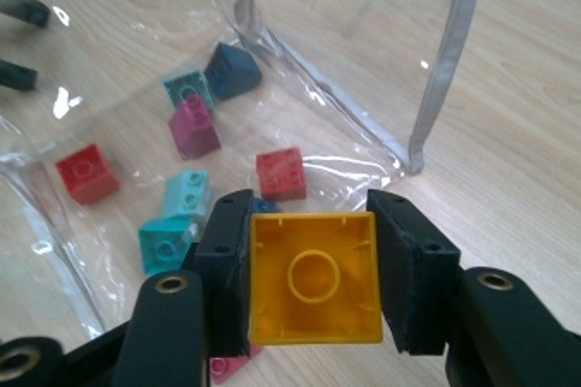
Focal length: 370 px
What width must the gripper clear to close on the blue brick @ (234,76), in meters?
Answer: 0.040
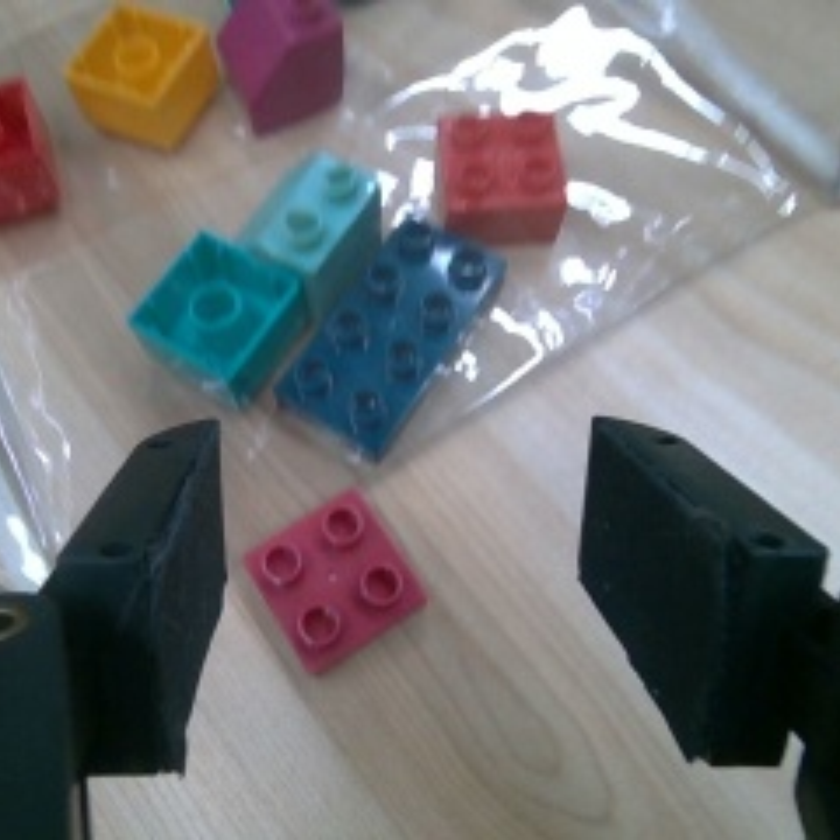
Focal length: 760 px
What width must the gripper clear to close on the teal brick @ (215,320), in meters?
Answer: 0.036
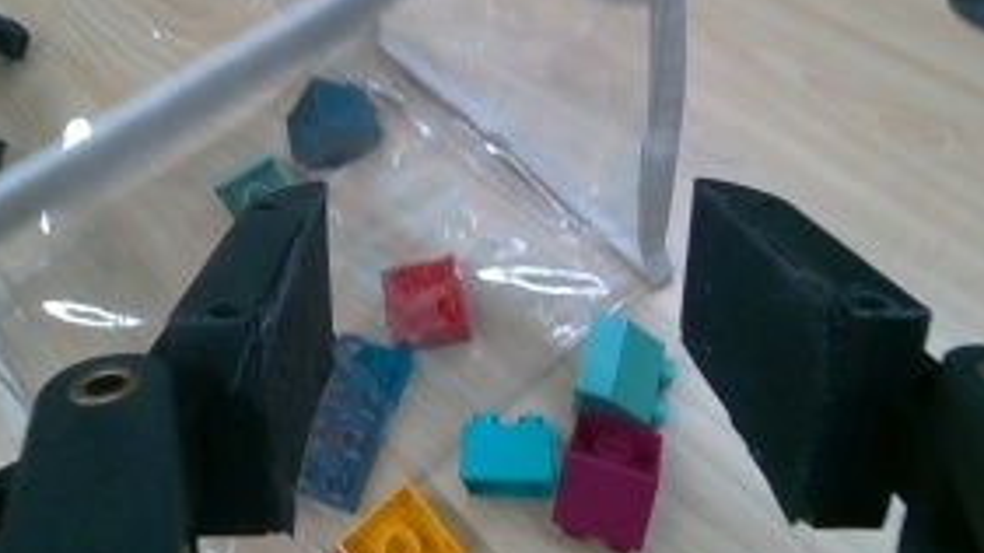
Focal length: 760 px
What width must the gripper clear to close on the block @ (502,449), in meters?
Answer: 0.031
